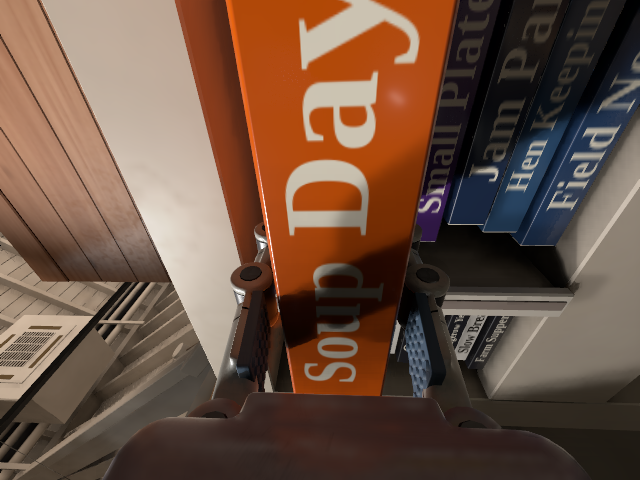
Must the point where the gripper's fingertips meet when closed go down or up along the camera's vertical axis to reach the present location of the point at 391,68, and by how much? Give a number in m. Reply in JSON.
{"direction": "up", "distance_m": 0.025}

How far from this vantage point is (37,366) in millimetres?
2428

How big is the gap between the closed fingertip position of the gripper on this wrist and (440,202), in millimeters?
150

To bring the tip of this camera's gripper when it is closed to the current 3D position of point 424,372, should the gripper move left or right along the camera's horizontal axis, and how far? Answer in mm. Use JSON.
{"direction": "right", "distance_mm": 19}

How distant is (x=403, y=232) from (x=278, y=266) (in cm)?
3.3

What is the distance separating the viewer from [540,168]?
0.225 m

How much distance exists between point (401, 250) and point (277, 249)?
3.1 cm

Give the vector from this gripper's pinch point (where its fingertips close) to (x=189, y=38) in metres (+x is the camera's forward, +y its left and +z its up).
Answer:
(0.022, 0.087, 0.117)

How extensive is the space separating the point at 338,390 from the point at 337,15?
0.114 m

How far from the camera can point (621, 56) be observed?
175mm

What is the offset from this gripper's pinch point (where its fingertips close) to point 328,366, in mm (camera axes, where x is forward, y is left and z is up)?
(-43, 6, -49)

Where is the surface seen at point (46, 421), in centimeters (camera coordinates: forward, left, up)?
(258.7, 262.6, -174.3)

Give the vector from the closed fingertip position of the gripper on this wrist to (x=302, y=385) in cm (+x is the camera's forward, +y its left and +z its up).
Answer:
(-3.5, 1.5, -6.0)

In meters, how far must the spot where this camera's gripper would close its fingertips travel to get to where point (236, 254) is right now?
0.143

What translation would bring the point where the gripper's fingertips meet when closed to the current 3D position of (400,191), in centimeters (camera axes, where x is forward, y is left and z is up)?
(-8.2, -0.9, 0.7)

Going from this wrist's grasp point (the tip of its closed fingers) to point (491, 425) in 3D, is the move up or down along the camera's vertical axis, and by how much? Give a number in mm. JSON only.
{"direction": "down", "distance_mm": 42}

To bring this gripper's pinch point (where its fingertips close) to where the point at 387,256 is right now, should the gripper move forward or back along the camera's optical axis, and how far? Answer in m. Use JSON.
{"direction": "back", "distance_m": 0.072}

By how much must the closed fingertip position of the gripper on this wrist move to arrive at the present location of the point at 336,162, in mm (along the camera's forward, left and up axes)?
(-85, 5, 12)

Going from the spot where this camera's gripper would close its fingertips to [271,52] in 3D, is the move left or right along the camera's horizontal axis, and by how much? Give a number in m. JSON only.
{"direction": "left", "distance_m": 0.017}

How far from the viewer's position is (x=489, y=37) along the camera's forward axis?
0.177 m
